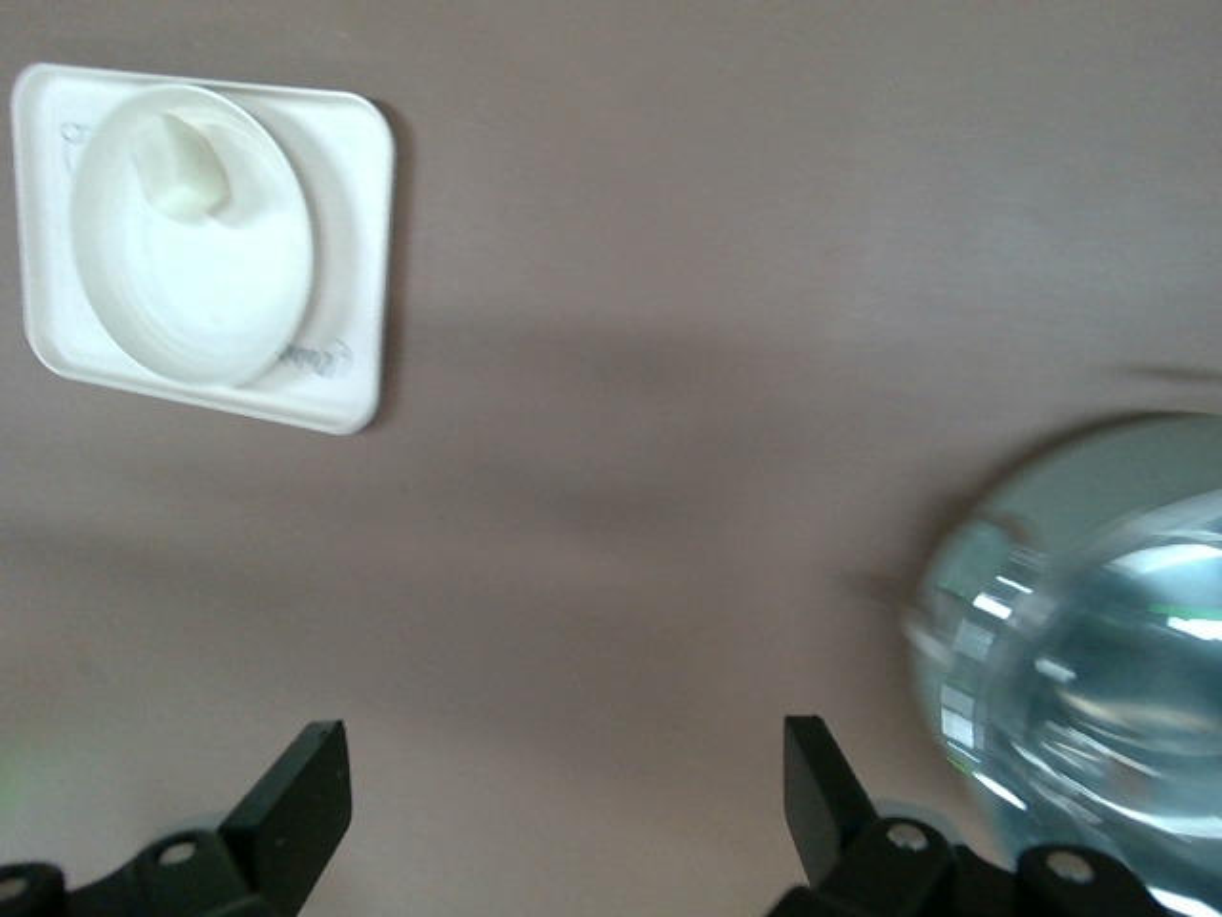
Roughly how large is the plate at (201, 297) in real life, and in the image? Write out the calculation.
Actual size ≈ 20.2 cm
Edges: (192, 86), (192, 383)
Apparent size = 383 − 86 = 297 px
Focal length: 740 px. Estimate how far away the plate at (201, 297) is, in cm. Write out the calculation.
Depth = focal length × actual size / apparent size = 740 × 20.2 / 297 = 50.3 cm
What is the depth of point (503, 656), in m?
0.531
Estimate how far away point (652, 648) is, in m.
0.498
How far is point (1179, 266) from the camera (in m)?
0.374
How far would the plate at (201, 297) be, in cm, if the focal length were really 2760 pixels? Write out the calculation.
Depth = focal length × actual size / apparent size = 2760 × 20.2 / 297 = 187.7 cm
